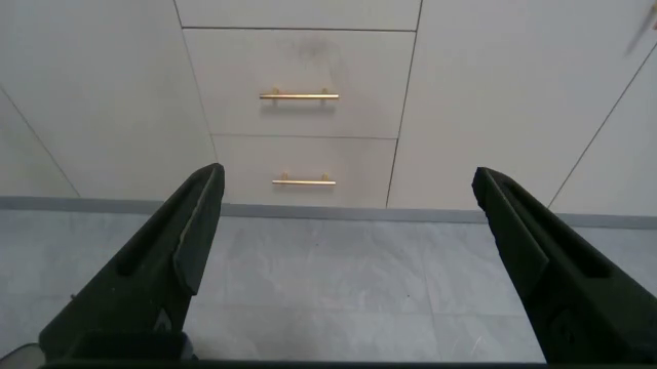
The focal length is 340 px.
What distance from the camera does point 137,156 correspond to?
81.1 cm

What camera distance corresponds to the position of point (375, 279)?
836 millimetres

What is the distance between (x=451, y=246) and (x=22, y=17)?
1.031 m

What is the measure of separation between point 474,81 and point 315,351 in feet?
2.161

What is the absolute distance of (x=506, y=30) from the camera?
1.932ft

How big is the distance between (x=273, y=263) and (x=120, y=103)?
1.661ft

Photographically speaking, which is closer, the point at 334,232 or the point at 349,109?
the point at 349,109

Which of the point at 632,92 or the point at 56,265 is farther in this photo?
the point at 56,265

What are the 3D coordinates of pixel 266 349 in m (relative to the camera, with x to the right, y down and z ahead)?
(-0.134, 0.365, 0.738)

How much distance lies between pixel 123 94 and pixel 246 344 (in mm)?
596

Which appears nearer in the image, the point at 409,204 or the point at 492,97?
the point at 492,97

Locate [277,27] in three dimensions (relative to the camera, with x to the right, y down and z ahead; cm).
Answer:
(-8.6, -27.5, 58.5)

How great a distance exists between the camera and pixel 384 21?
1.903 ft

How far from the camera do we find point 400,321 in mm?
772

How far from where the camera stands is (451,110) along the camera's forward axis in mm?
709

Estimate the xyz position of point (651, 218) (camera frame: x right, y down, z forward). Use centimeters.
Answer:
(92.2, 9.9, 94.7)

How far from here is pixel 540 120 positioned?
72.5cm

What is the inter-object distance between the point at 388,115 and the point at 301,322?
507 millimetres

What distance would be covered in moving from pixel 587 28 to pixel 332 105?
47.4 centimetres

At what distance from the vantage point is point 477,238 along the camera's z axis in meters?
0.919

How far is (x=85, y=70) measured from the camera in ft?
2.130
